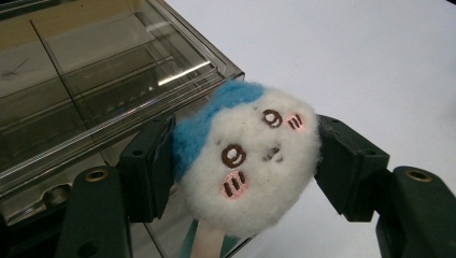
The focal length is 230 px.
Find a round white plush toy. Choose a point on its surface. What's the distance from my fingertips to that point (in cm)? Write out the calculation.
Where the fingertips would meet: at (248, 133), depth: about 11.2 cm
Round white plush toy: at (245, 144), depth: about 7.0 cm
Ahead = object depth - fingertip depth = 7.0 - 11.2 = -4.2 cm
Right of the fingertips: about -0.5 cm
Down from the fingertips: about 0.3 cm
Distance = sqrt(ahead^2 + right^2 + down^2) = sqrt((-4.2)^2 + (-0.5)^2 + 0.3^2) = 4.2 cm
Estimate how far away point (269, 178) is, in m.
0.069
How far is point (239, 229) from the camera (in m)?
0.069
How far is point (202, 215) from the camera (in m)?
0.068
